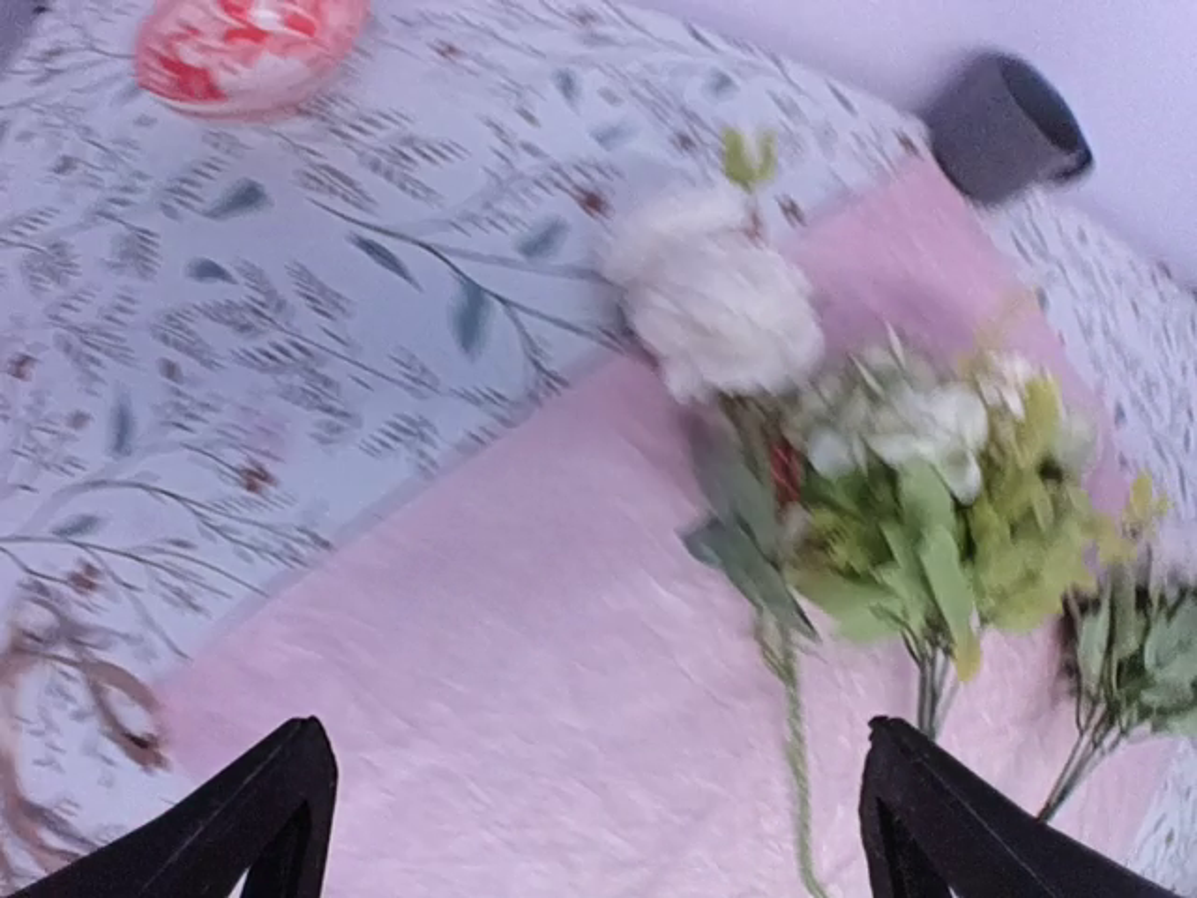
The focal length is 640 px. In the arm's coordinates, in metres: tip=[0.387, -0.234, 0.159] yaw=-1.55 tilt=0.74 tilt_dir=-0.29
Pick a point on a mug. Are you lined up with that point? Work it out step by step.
Mug: pixel (1007, 135)
Going straight down, the gripper lands at: (489, 668)
Gap right in the picture ≈ 0.303 m
Gap up in the picture ≈ 0.300 m
Picture right, in the arm's axes = (cos(yaw), sin(yaw)) = (cos(-1.55), sin(-1.55)) = (0.021, -1.000)
Picture up, in the arm's axes = (-sin(yaw), cos(yaw)) = (1.000, 0.021)
Move = gap right · picture right + gap up · picture up = 0.303 · (0.021, -1.000) + 0.300 · (1.000, 0.021) = (0.306, -0.297) m
Target = tip + move = (0.387, -0.234) + (0.306, -0.297) = (0.693, -0.531) m
Distance to move = √(0.306² + (-0.297)²) = 0.426 m
Lined up (within 0.02 m)? 0.426 ≥ 0.02, so no
